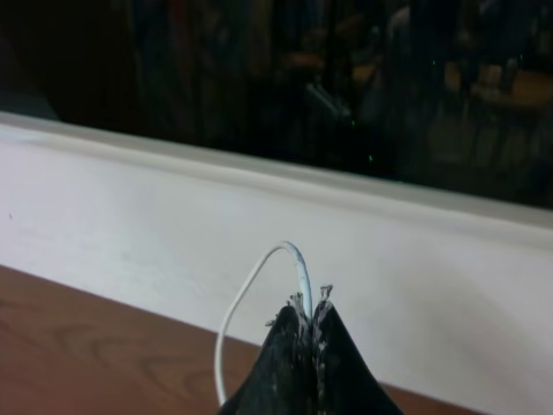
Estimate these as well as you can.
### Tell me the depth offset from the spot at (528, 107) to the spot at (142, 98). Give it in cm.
18.6

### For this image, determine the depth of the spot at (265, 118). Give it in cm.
55.4

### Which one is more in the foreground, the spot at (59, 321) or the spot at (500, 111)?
spot at (500, 111)

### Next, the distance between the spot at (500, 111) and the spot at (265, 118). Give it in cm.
31.2

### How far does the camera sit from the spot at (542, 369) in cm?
52.7

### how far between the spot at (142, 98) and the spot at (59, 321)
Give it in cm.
49.8

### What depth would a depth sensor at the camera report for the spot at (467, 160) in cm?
47.8

